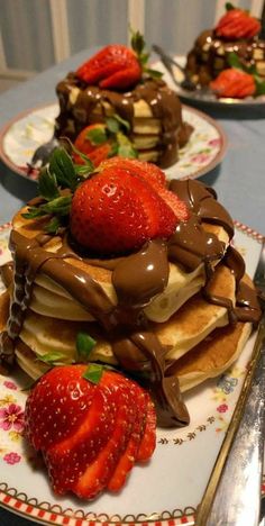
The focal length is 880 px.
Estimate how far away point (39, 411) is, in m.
0.395
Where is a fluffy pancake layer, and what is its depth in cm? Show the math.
Pixel: (76, 311)
Edge pixels: (36, 278), (200, 287)
Apparent size = sqrt((200 - 36)^2 + (287 - 278)^2) = 164 px
Real size: about 7.8 cm
Distance = focal length * real size / apparent size = 880 * 7.8 / 164 = 41.9 cm
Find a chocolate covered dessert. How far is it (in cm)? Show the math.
Pixel: (125, 101)
Edge pixels: (69, 73), (189, 137)
Apparent size = sqrt((189 - 69)^2 + (137 - 73)^2) = 136 px
Real size: about 10.0 cm
Distance = focal length * real size / apparent size = 880 * 10.0 / 136 = 64.7 cm
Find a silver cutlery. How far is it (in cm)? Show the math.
Pixel: (171, 70)
Edge pixels: (153, 44), (192, 90)
Apparent size = sqrt((192 - 153)^2 + (90 - 44)^2) = 60 px
Real size: about 5.4 cm
Distance = focal length * real size / apparent size = 880 * 5.4 / 60 = 79.2 cm
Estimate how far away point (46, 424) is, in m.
0.393
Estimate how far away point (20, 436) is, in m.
0.413
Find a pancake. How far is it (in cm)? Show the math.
Pixel: (165, 333)
Edge pixels: (26, 344), (226, 313)
Apparent size = sqrt((226 - 26)^2 + (344 - 313)^2) = 202 px
Real size: about 9.9 cm
Distance = focal length * real size / apparent size = 880 * 9.9 / 202 = 43.1 cm
